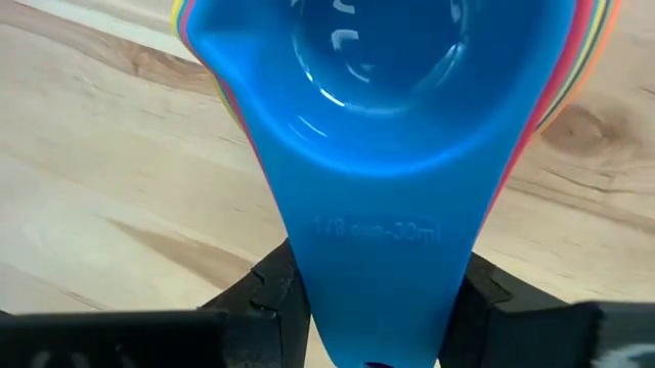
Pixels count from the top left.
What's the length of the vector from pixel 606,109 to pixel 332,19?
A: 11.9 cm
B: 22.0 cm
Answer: A
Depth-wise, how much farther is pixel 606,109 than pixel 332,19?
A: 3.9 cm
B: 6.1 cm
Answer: B
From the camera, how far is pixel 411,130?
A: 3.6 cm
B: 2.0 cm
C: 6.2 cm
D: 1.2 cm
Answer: C
